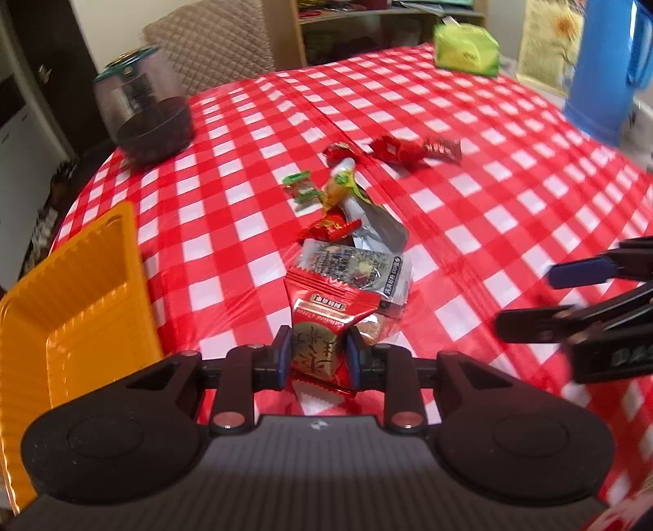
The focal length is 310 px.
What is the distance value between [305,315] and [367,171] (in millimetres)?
214

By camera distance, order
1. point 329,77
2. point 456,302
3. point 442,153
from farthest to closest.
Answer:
point 329,77
point 442,153
point 456,302

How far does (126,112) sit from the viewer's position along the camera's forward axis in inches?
12.19

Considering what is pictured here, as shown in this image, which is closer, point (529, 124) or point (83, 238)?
point (83, 238)

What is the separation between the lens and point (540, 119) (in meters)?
0.359

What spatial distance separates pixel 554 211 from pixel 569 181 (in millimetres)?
76

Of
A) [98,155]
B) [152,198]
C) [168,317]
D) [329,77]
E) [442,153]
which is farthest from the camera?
[98,155]

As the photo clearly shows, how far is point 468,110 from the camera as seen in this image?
1.247 feet

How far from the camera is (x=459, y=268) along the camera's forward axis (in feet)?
0.743

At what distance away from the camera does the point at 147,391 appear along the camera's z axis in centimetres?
6.3

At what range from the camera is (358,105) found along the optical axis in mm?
410

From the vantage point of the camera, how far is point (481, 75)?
469mm

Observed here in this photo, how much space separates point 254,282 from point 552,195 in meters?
0.330

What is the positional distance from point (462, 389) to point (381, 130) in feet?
1.168

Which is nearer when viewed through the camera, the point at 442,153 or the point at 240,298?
the point at 240,298

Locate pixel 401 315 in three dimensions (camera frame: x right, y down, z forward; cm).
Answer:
(5.9, 4.1, 21.1)

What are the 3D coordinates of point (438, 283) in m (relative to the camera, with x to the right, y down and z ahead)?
(0.093, 0.019, 0.222)

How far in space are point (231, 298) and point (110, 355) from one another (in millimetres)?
132

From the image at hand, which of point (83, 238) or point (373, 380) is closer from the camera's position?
point (373, 380)

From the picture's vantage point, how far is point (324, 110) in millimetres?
406

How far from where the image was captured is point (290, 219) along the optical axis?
28.4cm

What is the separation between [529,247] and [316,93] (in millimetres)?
395

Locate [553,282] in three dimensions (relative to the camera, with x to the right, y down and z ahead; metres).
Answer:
(0.155, 0.016, 0.156)
